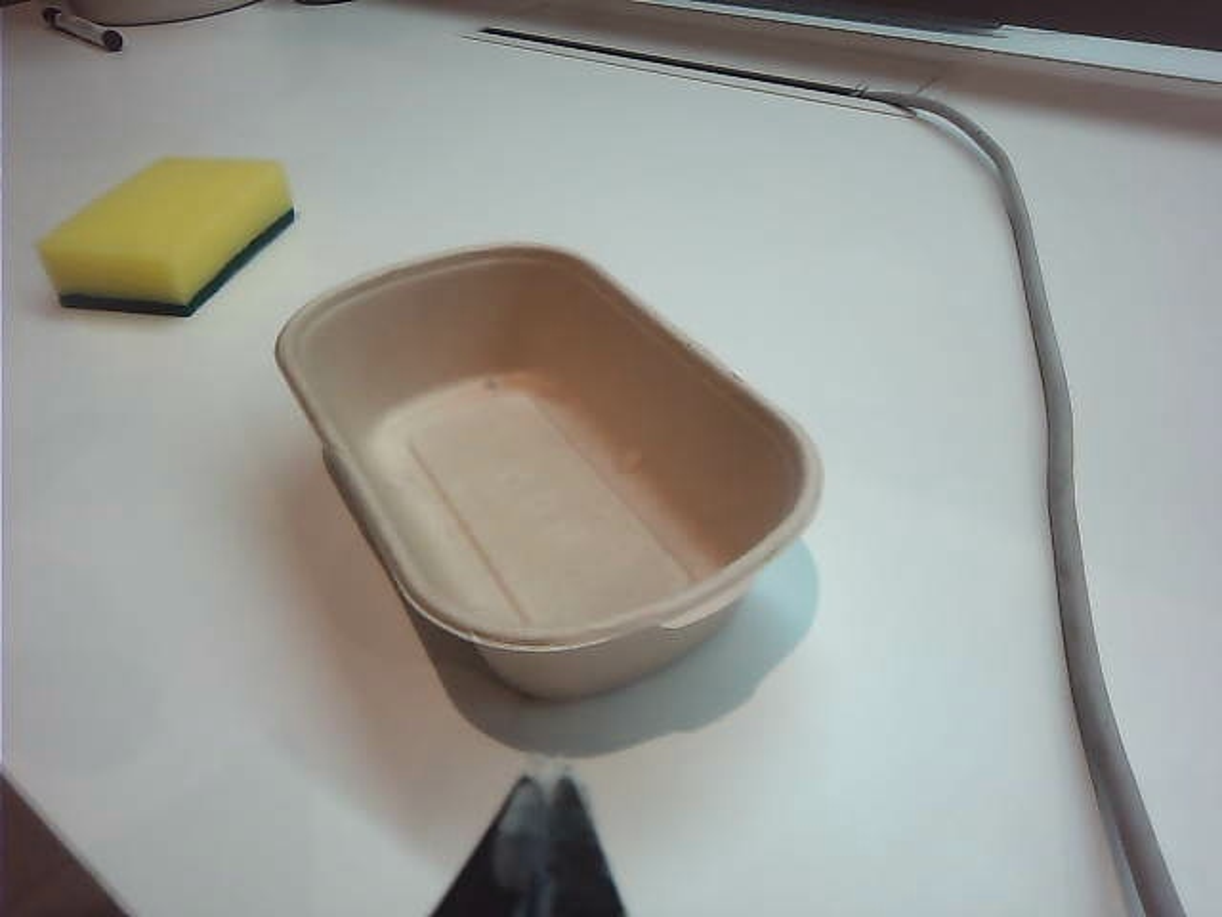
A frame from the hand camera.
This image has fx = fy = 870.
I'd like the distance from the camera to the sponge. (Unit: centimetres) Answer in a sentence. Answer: The estimated depth of the sponge from the camera is 38.0 centimetres.
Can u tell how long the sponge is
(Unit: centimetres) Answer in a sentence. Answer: The true length of the sponge, not its pixel size, is 12.1 centimetres.
